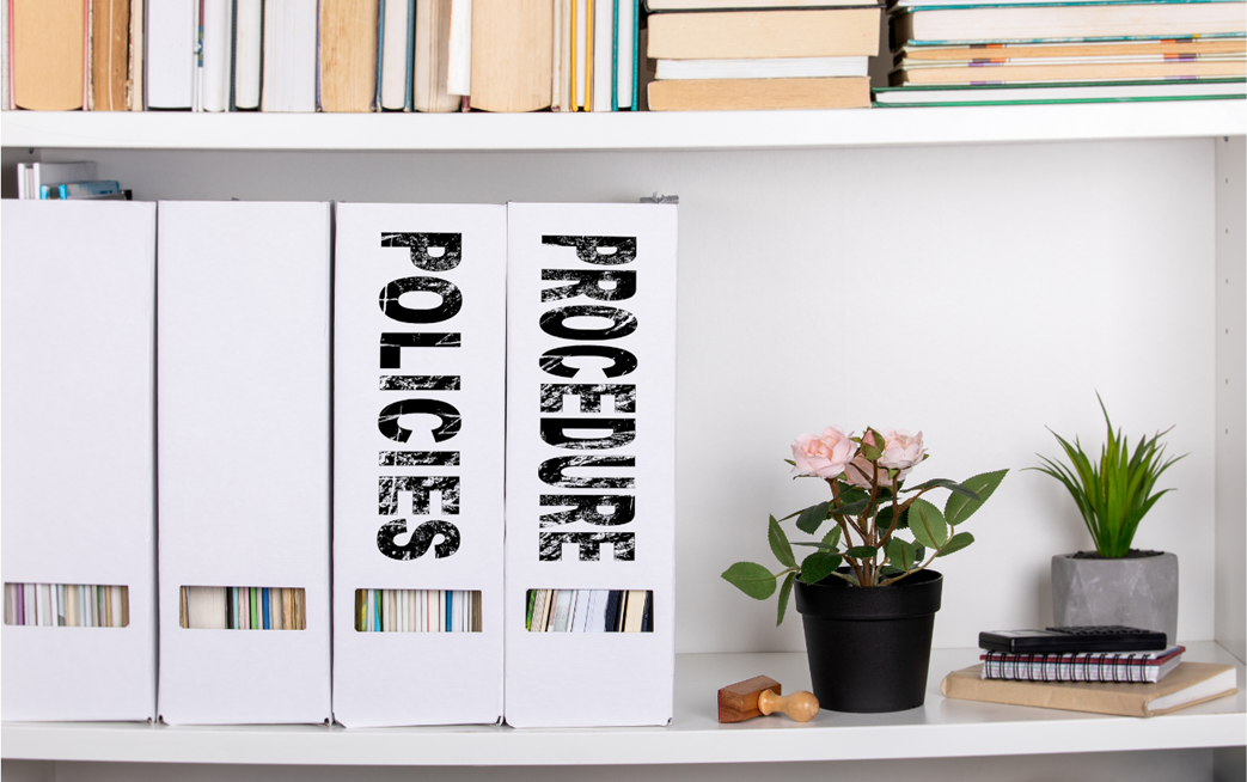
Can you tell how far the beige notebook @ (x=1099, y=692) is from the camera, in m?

0.923

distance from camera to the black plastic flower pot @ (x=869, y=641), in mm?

923

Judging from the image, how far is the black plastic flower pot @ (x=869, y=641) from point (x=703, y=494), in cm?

20.5

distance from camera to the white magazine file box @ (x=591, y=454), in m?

0.890

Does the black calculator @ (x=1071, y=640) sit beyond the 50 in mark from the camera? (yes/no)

no

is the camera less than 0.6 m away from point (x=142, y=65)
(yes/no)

no

